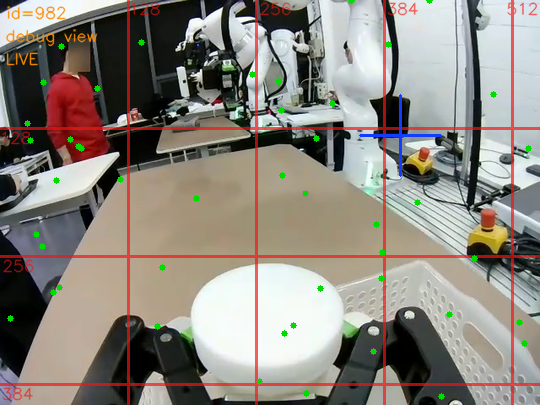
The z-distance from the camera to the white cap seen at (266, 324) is 9.9 cm.
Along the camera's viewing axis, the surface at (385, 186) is 92.9 cm out.
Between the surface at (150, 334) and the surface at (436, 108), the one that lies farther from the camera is the surface at (436, 108).
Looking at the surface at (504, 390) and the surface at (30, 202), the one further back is the surface at (30, 202).
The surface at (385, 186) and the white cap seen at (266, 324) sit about 91.6 cm from each other.
